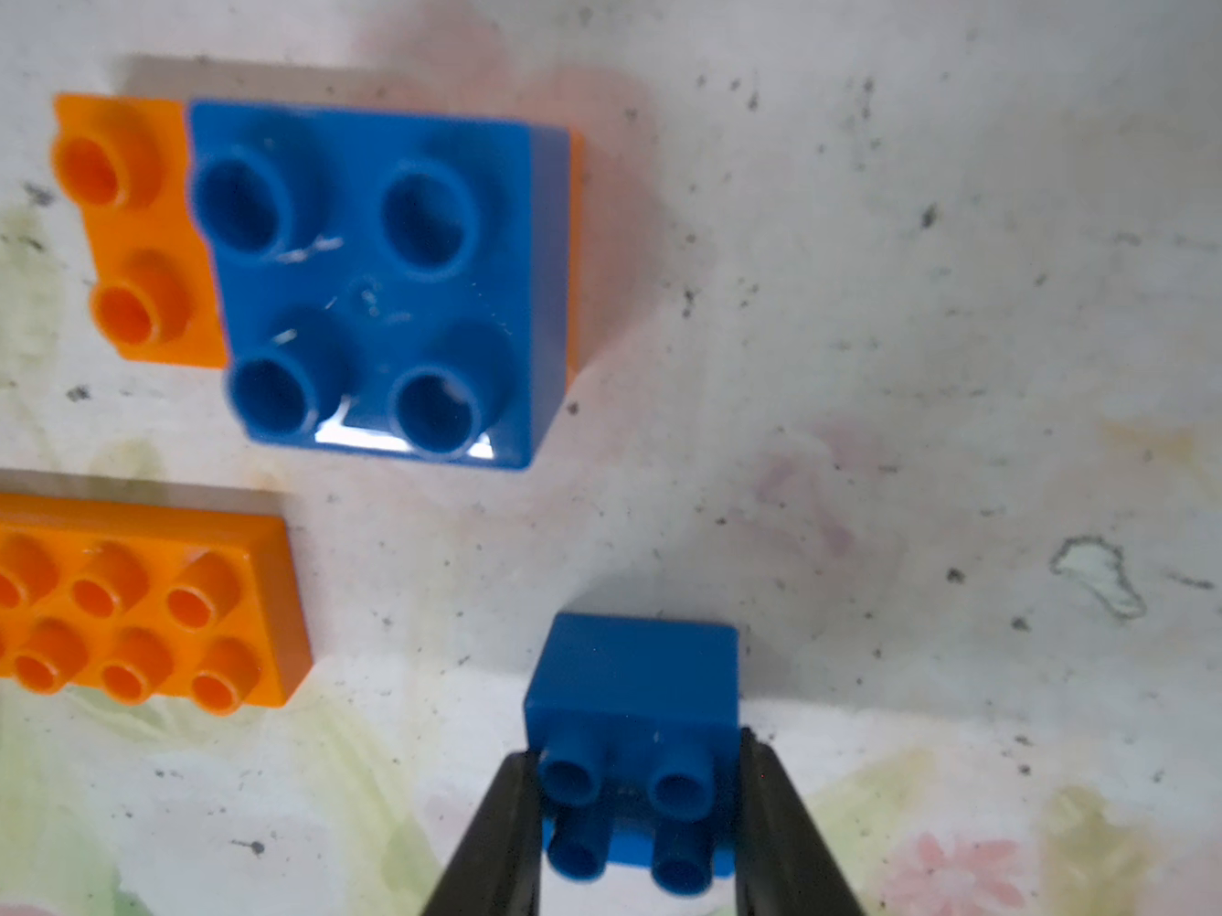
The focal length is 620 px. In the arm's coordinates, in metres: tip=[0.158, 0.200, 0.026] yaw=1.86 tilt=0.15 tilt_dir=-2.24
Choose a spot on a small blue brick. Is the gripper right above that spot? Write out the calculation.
Small blue brick: pixel (633, 730)
Spot straight below the gripper: (632, 783)
Error right in the image ≈ 0.001 m
Error up in the image ≈ 0.013 m
Image right, in the arm's axes = (cos(yaw), sin(yaw)) = (cos(1.86), sin(1.86)) = (-0.285, 0.958)
Image up, in the arm's axes = (-sin(yaw), cos(yaw)) = (-0.958, -0.285)
Move = error right × image right + error up × image up = 0.001 × (-0.285, 0.958) + 0.013 × (-0.958, -0.285) = (-0.013, -0.003) m
Target = tip + move = (0.158, 0.200) + (-0.013, -0.003) = (0.145, 0.197) m
Length of the move = √((-0.013)² + (-0.003)²) = 0.013 m
Lined up (within 0.02 m)? 0.013 < 0.02, so yes
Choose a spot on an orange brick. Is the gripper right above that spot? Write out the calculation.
Orange brick: pixel (126, 228)
Spot straight below the gripper: (632, 783)
Error right in the image ≈ -0.066 m
Error up in the image ≈ 0.076 m
Image right, in the arm's axes = (cos(yaw), sin(yaw)) = (cos(1.86), sin(1.86)) = (-0.285, 0.958)
Image up, in the arm's axes = (-sin(yaw), cos(yaw)) = (-0.958, -0.285)
Move = error right × image right + error up × image up = -0.066 × (-0.285, 0.958) + 0.076 × (-0.958, -0.285) = (-0.054, -0.085) m
Target = tip + move = (0.158, 0.200) + (-0.054, -0.085) = (0.104, 0.115) m
Length of the move = √((-0.054)² + (-0.085)²) = 0.101 m
Lined up (within 0.02 m)? 0.101 ≥ 0.02, so no
